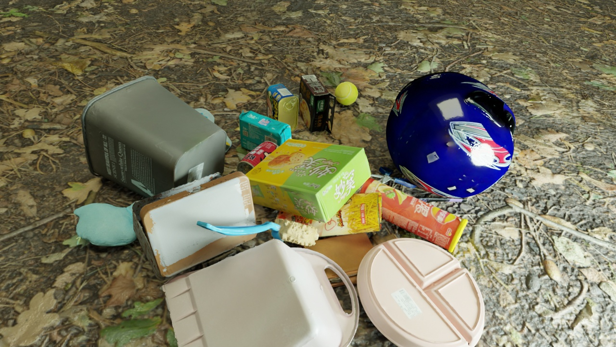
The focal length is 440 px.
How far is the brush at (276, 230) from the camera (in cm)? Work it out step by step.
Edges: (198, 221), (319, 237)
Physical span parallel to the image plane ≈ 20.1 cm
Span in pixels = √((319 − 198)² + (237 − 221)²) = 122 px
Depth = focal length × physical span ÷ span in pixels = 440 × 20.1 ÷ 122 = 72.5 cm
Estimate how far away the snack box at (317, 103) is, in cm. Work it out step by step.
Edges: (314, 74), (311, 132)
Physical span parallel to the image plane ≈ 14.9 cm
Span in pixels = √((314 − 311)² + (132 − 74)²) = 58 px
Depth = focal length × physical span ÷ span in pixels = 440 × 14.9 ÷ 58 = 113.0 cm
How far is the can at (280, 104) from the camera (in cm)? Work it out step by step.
Edges: (269, 85), (294, 129)
Physical span parallel to the image plane ≈ 13.0 cm
Span in pixels = √((294 − 269)² + (129 − 85)²) = 51 px
Depth = focal length × physical span ÷ span in pixels = 440 × 13.0 ÷ 51 = 112.2 cm
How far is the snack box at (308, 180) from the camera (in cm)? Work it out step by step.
Edges: (246, 173), (360, 187)
Physical span parallel to the image plane ≈ 23.0 cm
Span in pixels = √((360 − 246)² + (187 − 173)²) = 115 px
Depth = focal length × physical span ÷ span in pixels = 440 × 23.0 ÷ 115 = 88.0 cm
